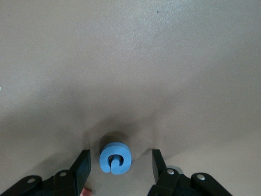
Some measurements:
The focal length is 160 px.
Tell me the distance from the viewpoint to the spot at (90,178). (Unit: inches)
About 6.5 inches from the camera.

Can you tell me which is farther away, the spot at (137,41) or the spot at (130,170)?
It would be the spot at (130,170).

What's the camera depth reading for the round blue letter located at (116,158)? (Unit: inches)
The depth is 6.0 inches.

